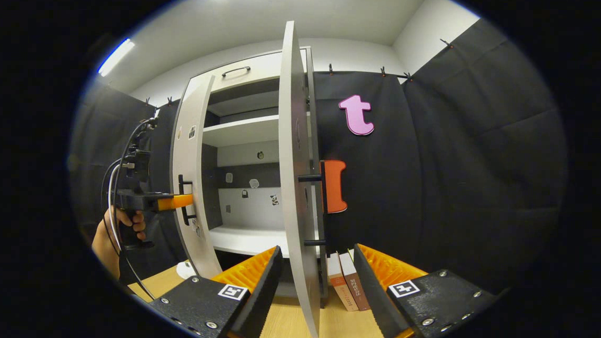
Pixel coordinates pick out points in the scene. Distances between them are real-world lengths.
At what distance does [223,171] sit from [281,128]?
2.249ft

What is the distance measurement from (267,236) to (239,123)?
468 millimetres

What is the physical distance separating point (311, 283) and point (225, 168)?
0.70 meters

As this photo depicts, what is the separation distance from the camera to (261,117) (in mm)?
474

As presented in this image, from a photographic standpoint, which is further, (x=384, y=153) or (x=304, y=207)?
(x=384, y=153)

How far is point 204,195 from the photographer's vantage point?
63.4cm

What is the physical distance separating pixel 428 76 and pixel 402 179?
0.78 metres

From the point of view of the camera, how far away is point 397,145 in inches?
32.93

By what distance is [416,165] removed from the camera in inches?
31.34

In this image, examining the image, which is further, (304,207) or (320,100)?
(320,100)

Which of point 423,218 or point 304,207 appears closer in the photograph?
point 304,207

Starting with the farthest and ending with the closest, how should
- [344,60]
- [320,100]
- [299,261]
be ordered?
[344,60]
[320,100]
[299,261]

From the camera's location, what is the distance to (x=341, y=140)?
2.912ft

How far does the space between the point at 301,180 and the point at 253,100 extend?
0.56 metres

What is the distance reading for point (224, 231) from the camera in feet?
2.04

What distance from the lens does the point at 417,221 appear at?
75.0 cm

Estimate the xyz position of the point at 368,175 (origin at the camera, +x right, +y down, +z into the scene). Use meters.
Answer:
(0.360, 0.040, 0.847)

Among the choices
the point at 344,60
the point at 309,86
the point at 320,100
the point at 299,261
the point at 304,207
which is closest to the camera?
the point at 299,261

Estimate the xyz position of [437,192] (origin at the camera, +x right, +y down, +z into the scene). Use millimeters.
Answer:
(730, 144, 680)

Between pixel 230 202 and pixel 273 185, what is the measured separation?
9.48 inches

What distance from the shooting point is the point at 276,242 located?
52.7 cm

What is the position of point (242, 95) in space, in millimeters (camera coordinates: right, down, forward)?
(-221, -310, 548)

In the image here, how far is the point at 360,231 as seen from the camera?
0.81m
